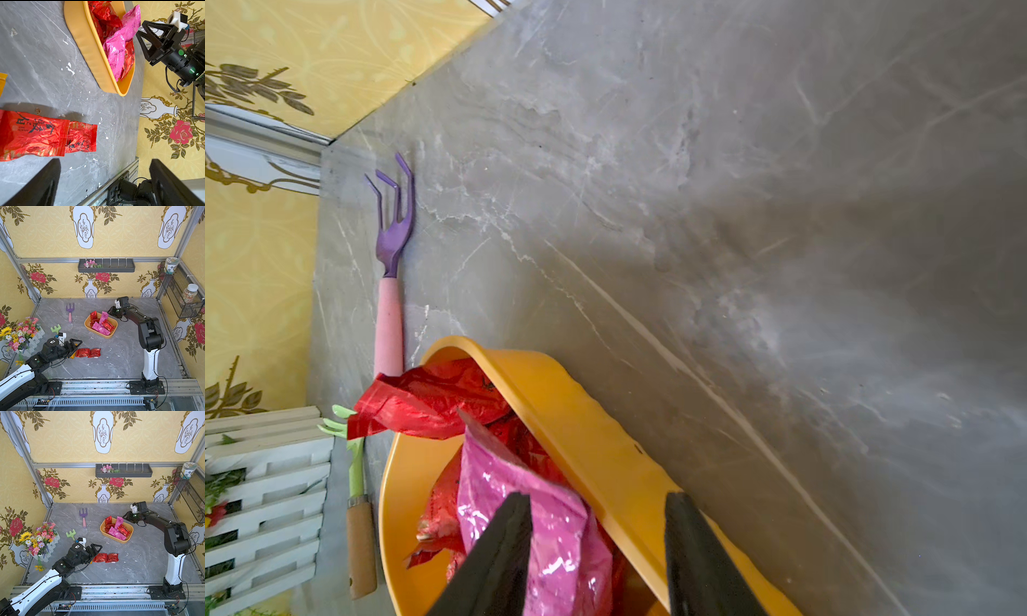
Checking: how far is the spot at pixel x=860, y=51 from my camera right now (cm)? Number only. 14.9
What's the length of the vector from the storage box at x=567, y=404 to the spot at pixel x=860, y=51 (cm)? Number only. 18.5
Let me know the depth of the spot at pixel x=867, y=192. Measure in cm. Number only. 14.5
